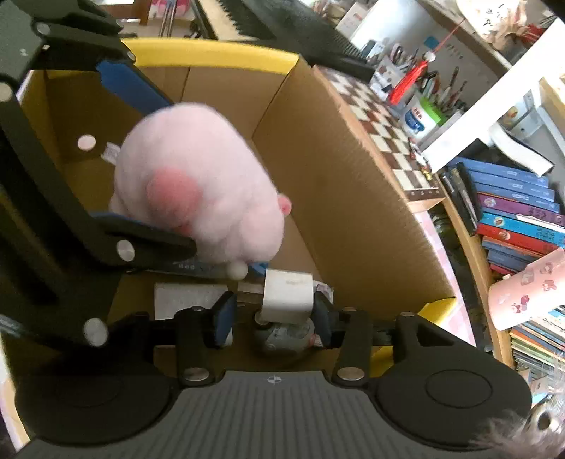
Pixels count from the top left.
The camera sees the surface at [252, 204] at a depth of 4.9 inches.
The picture puts the surface at [325, 304] at a depth of 4.3 inches.
Between the surface at [412, 54] and the surface at [194, 375], the nearer to the camera turns out to be the surface at [194, 375].
The 3D distance between the surface at [252, 204] and the surface at [155, 136] comes to 2.2 inches.
